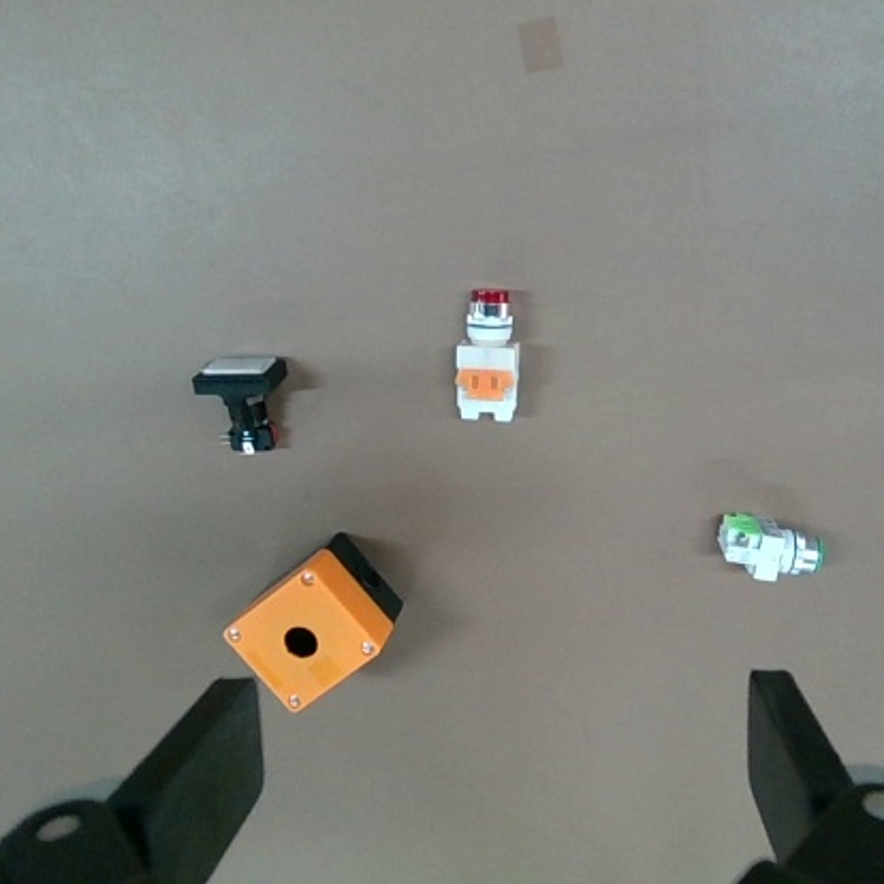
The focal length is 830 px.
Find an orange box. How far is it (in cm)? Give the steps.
Location: (325, 618)
Opposite edges: (281, 582), (355, 670)
Span in the image = sqrt((355 - 281)^2 + (670 - 582)^2) = 115 px
Actual span: about 7.3 cm
Distance = focal length * actual span / span in the image = 830 * 7.3 / 115 = 52.7 cm
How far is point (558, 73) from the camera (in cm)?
50.4
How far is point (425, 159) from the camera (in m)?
0.518
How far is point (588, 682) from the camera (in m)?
0.589
